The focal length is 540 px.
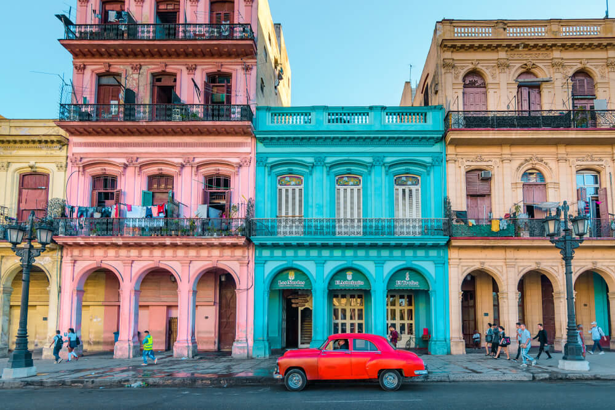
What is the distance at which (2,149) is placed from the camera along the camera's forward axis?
78.0 ft

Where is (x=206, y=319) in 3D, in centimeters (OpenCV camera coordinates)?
(-448, 506, 2373)

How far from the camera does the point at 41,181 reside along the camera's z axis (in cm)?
2373

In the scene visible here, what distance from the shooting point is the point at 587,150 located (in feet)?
74.5

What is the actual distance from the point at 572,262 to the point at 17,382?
2027 cm

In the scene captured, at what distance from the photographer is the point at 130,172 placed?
2309 cm

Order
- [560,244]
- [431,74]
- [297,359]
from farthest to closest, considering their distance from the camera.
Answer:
1. [431,74]
2. [560,244]
3. [297,359]

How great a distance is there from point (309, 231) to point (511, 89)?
10.8 metres

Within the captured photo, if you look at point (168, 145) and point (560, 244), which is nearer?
point (560, 244)

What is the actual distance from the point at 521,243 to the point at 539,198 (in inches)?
100

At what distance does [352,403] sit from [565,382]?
7.10 metres

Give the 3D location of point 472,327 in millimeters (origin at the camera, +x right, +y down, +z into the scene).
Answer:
(7202, 5365, 23391)

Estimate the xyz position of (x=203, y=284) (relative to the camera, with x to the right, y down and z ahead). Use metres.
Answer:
(-4.61, 3.56, 23.88)

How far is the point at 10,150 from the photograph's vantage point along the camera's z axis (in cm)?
2372

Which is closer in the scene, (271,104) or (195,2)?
(195,2)

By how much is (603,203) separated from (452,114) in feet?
23.8

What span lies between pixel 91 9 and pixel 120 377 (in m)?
16.6

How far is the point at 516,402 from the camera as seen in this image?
37.8 feet

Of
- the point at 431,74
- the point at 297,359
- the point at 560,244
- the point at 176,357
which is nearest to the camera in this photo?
the point at 297,359

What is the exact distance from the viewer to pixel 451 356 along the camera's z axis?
2045 centimetres

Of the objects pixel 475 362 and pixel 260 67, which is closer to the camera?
pixel 475 362

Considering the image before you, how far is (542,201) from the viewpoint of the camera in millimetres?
22688

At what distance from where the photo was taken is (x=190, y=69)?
23.7 meters
